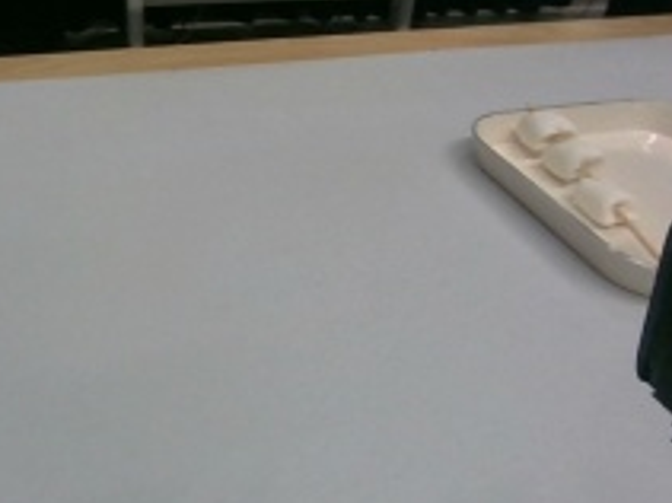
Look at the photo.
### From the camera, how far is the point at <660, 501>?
23.2 cm

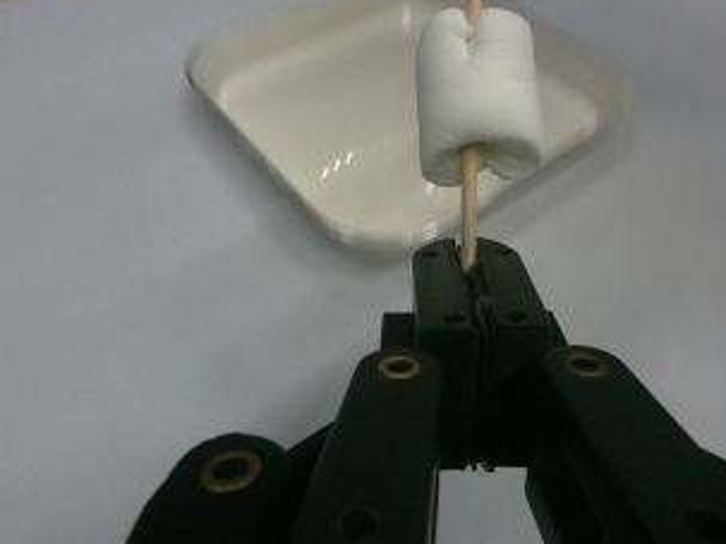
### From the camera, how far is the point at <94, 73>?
26.5 cm

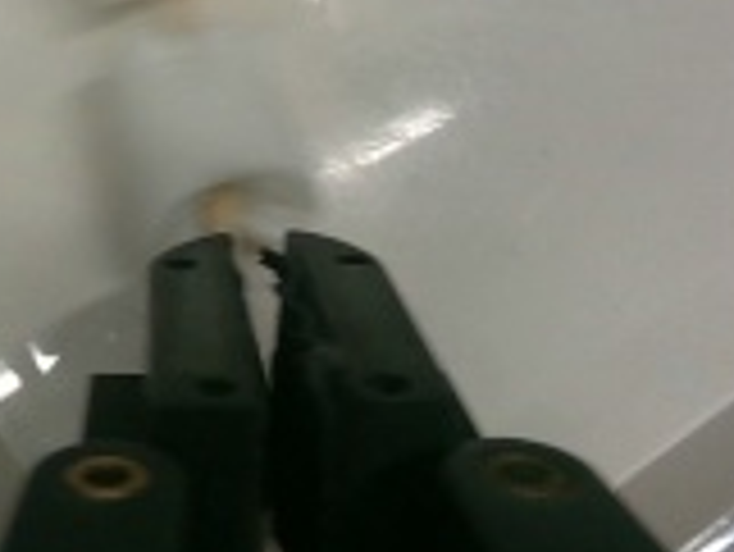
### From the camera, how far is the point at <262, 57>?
13.5 cm

